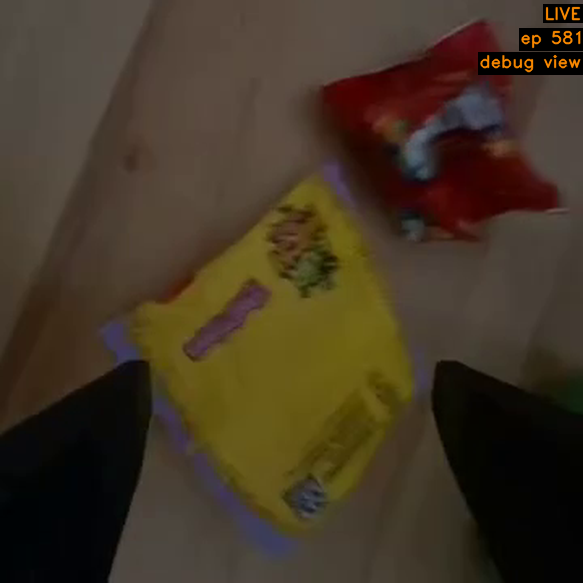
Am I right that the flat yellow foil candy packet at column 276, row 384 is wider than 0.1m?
nope
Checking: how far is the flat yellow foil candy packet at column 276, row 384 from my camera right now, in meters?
0.131m
